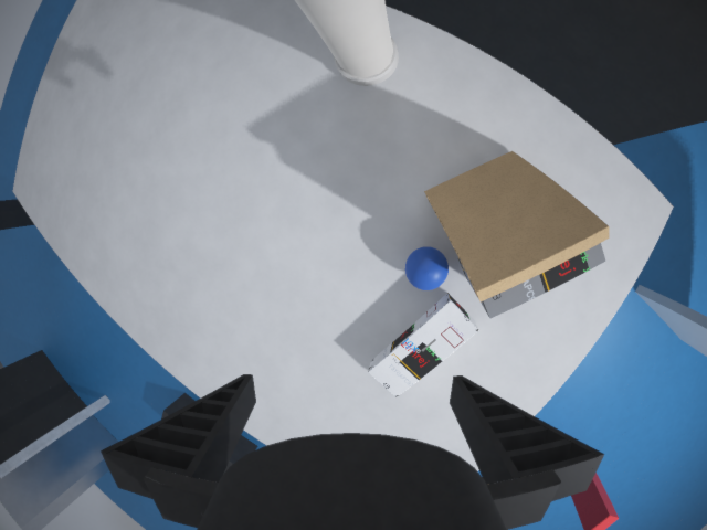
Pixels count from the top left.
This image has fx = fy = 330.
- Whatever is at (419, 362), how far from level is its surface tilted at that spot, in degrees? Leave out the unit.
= 0
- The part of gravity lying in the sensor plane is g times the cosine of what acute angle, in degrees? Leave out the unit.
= 74
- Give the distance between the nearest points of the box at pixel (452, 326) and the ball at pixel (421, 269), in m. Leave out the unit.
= 0.02
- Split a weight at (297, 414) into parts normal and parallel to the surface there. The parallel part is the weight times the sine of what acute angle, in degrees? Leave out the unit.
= 0
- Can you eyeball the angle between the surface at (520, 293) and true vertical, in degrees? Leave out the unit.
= 90
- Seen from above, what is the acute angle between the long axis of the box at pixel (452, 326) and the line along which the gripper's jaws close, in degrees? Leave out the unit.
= 47
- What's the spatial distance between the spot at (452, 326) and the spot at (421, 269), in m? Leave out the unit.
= 0.09
